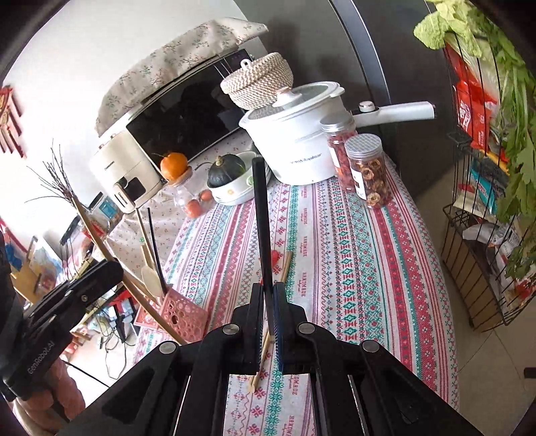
the squash at (227, 167) z-depth (cm) = 47.4
the squash at (227, 167) width across (cm) = 9.7
